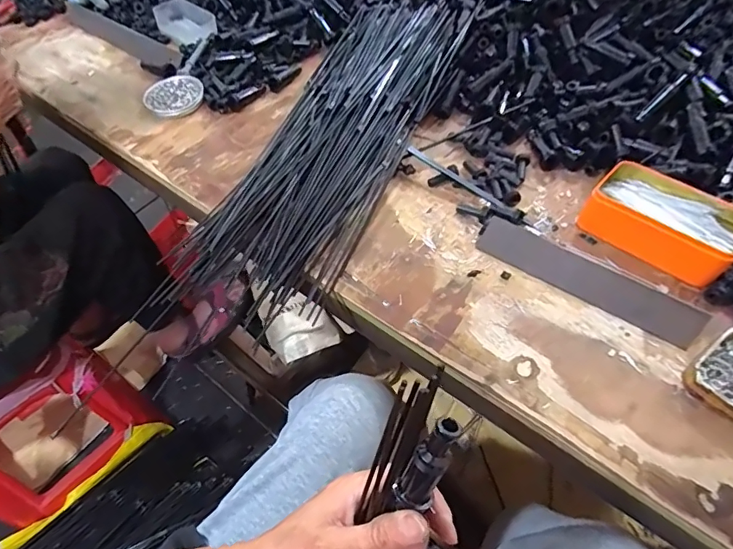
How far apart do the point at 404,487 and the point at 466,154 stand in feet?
1.563

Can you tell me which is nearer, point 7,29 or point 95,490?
point 7,29

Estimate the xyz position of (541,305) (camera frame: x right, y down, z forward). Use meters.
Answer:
(0.175, 0.035, 0.514)

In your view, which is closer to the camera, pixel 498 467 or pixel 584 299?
pixel 584 299

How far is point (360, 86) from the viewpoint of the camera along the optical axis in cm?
66.5

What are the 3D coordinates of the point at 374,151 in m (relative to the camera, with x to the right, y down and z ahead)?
(0.005, -0.147, 0.607)

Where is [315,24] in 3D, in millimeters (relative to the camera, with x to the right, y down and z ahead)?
(-89, -401, 814)

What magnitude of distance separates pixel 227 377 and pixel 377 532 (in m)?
1.044

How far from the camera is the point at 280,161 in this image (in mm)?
604

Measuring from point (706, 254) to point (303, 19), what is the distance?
2.152 feet

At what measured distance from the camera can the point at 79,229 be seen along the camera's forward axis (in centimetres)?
70.5

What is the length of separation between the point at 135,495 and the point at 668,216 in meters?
1.025

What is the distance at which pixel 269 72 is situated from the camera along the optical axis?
2.447 ft

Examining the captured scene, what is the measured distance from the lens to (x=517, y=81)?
703 mm

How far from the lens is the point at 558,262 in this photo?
1.757 ft

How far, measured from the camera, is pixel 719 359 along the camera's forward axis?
464mm

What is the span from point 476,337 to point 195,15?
2.382ft

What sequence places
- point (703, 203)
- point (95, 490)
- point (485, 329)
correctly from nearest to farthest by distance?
point (485, 329)
point (703, 203)
point (95, 490)

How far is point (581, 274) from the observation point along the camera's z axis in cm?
52.8

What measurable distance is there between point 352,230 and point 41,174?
591 mm

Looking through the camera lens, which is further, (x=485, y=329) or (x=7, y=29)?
(x=7, y=29)

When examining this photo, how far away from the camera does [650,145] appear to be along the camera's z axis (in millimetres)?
608

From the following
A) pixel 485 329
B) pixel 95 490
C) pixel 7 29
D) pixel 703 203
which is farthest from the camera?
pixel 95 490
